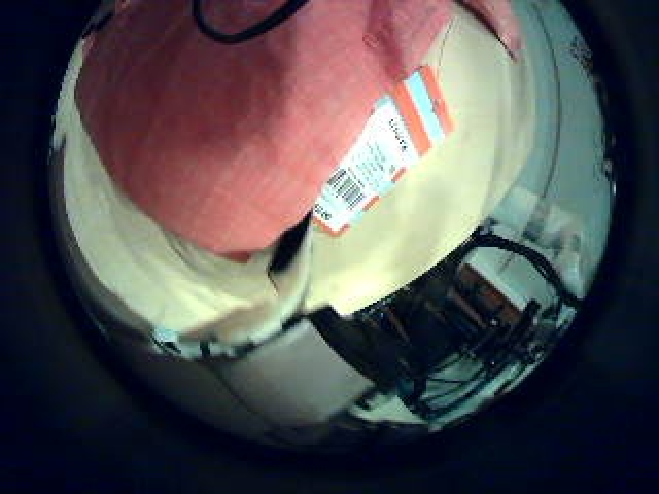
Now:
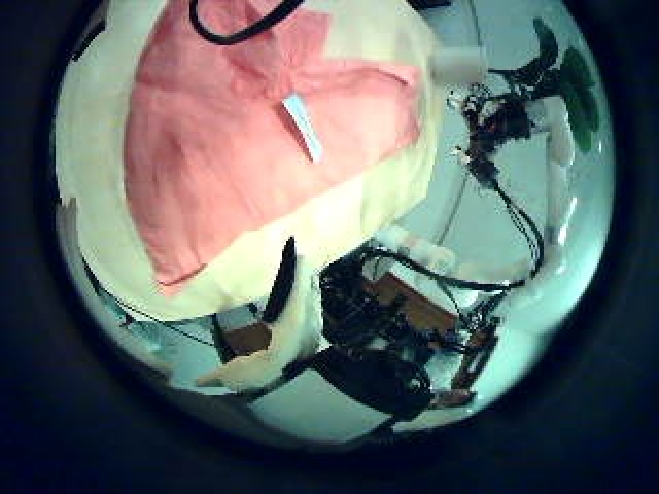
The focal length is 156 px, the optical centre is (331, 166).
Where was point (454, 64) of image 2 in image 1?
out of view
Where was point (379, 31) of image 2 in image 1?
out of view
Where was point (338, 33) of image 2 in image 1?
out of view
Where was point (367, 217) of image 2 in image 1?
[503, 157]
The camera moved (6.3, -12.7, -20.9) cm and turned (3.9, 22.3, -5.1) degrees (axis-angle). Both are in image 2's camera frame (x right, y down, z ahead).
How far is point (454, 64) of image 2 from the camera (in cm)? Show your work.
Match in image 1: out of view, so can't triangulate
Depth ≈ 38.8 cm
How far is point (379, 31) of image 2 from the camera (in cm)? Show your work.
Match in image 1: out of view, so can't triangulate
Depth ≈ 26.2 cm
